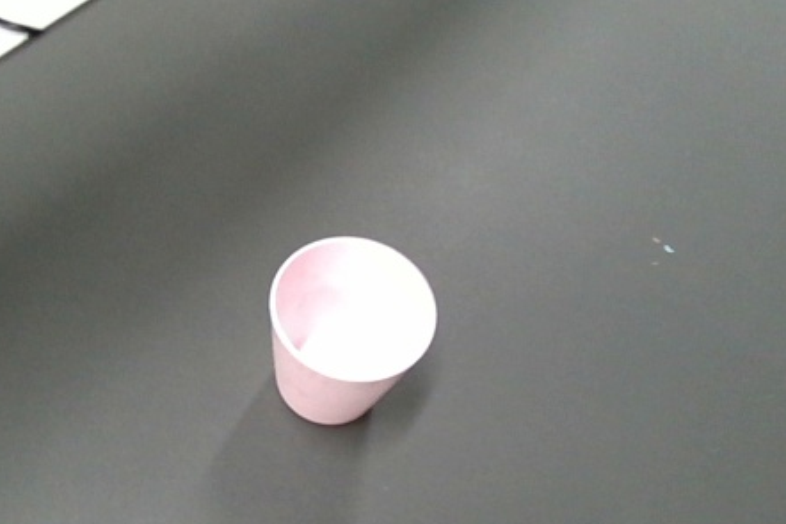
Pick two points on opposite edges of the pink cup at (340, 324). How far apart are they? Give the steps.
Real size ≈ 7.4 cm
Edge pixels: (281, 265), (397, 381)
Size in pixels = √((397 - 281)² + (381 - 265)²) = 164 px
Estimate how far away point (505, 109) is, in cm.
51.3
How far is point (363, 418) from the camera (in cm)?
37.7
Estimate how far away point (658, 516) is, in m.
0.38
